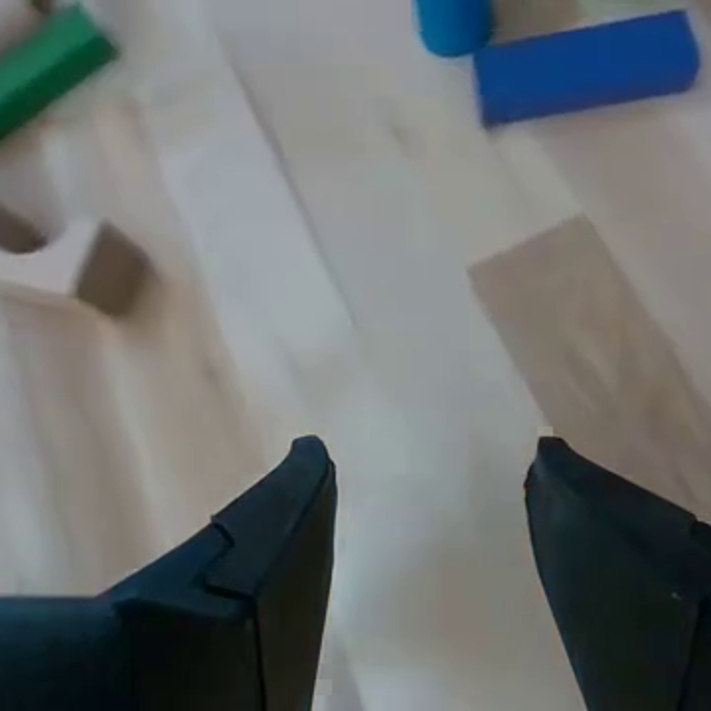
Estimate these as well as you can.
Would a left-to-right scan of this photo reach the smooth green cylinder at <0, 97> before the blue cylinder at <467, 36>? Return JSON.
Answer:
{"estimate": "yes"}
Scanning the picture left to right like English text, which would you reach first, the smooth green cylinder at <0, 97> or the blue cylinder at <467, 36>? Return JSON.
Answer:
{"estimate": "the smooth green cylinder"}
